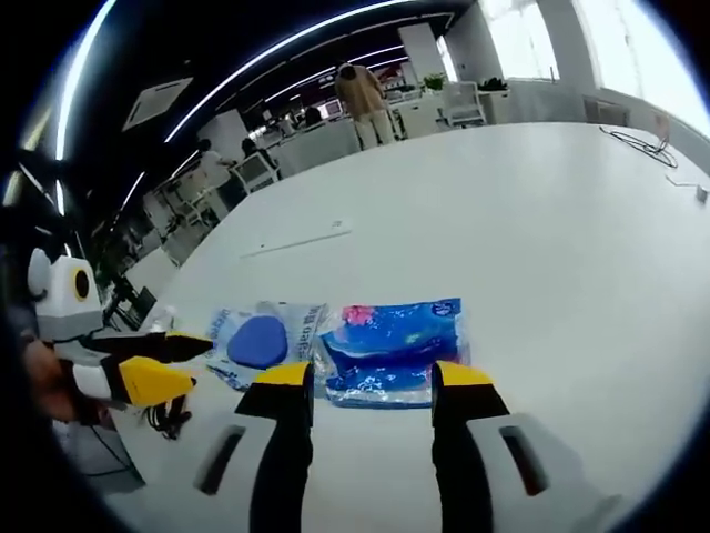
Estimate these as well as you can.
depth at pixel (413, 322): 22 centimeters
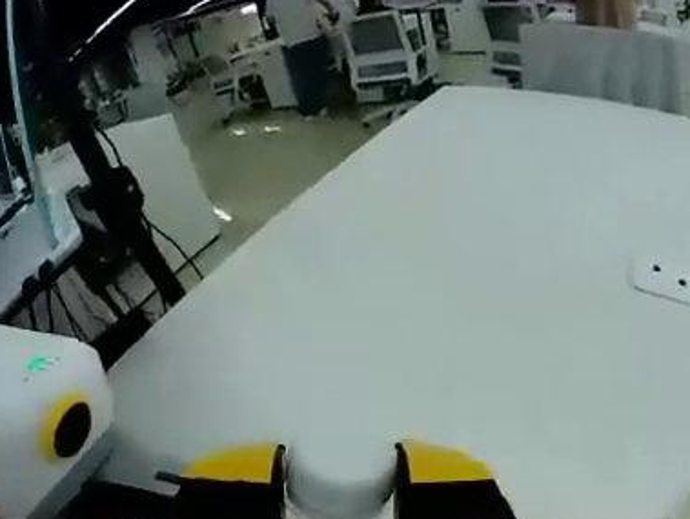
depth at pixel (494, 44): 223 centimeters
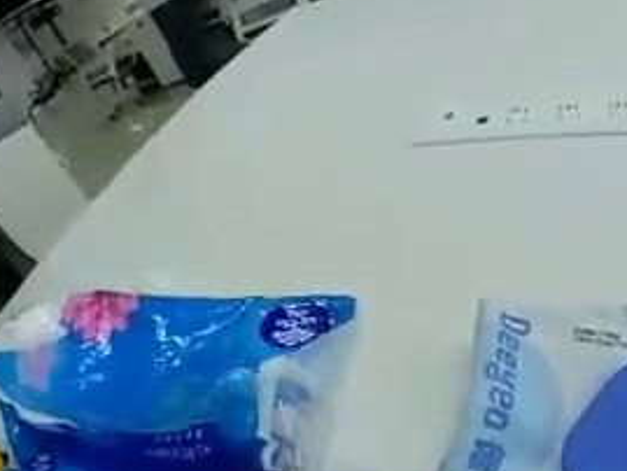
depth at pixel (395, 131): 42 centimeters
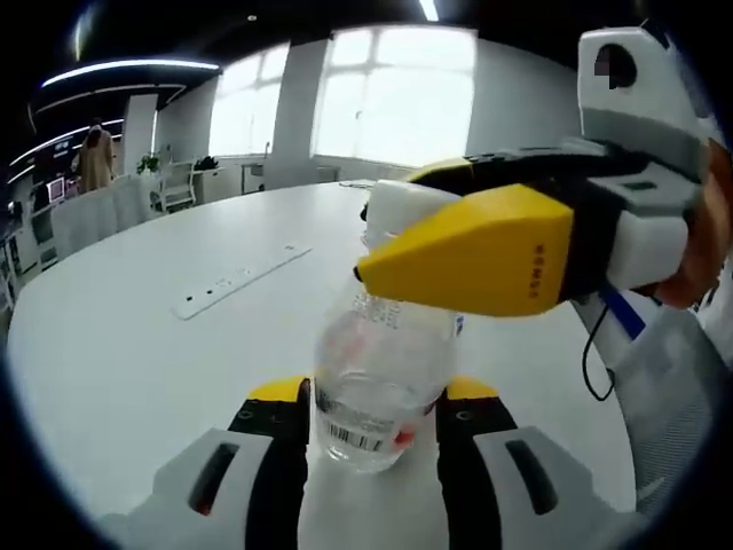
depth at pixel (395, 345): 7 centimeters
